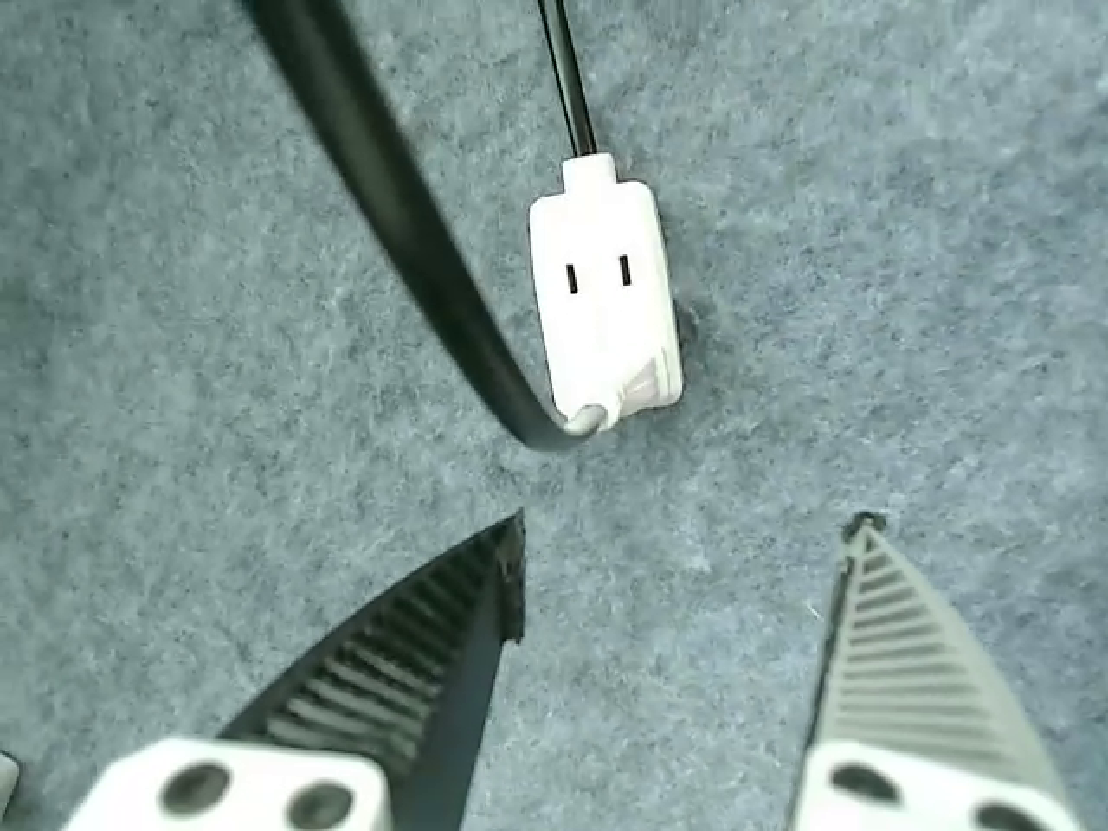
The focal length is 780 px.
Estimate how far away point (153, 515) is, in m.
0.222
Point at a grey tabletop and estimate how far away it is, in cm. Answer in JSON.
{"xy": [901, 208], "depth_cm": 17.7}
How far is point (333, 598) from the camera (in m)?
0.220
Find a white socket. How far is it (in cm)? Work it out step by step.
Pixel: (601, 303)
Opposite edges: (583, 156), (622, 418)
Apparent span = sqrt((622 - 583)^2 + (418 - 156)^2) = 265 px
Actual span ≈ 5.7 cm
Distance = focal length * actual span / apparent span = 780 * 5.7 / 265 = 16.8 cm
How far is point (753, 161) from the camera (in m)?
0.179
